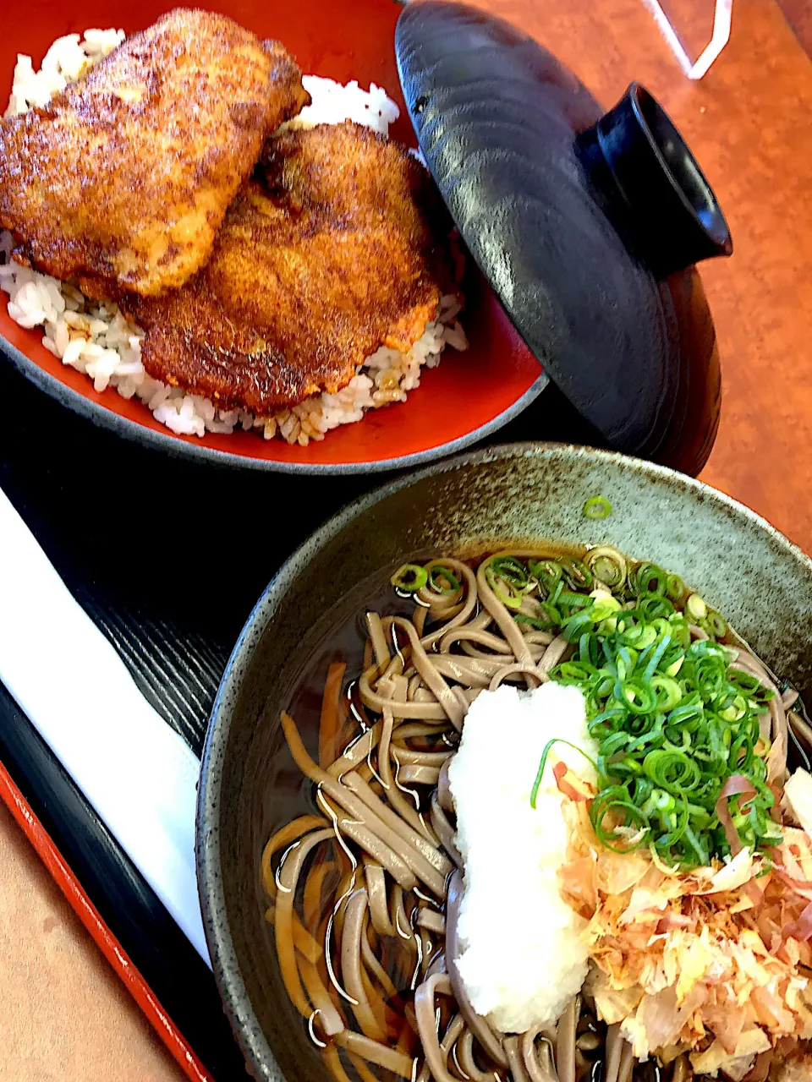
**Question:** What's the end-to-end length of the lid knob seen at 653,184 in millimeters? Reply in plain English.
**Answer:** Roughly 50mm.

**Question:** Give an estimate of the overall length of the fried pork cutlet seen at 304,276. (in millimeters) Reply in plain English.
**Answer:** Looks like 104mm.

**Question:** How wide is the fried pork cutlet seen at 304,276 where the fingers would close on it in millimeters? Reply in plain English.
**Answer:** 65mm or so.

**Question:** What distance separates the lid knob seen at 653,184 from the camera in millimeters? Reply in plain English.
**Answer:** 328mm from the camera.

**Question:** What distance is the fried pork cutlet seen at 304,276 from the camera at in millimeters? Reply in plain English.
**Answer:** Roughly 366mm from the viewpoint.

